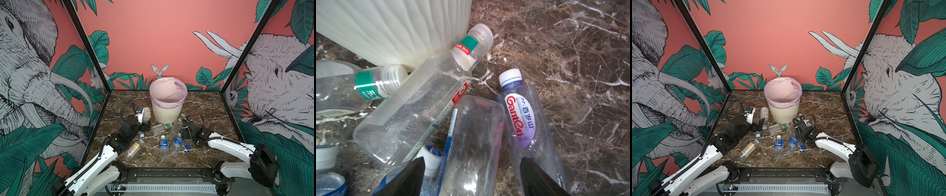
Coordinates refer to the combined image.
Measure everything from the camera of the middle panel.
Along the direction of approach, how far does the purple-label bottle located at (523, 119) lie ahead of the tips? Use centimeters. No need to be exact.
5 cm or so.

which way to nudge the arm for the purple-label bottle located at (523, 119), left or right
Easy: right.

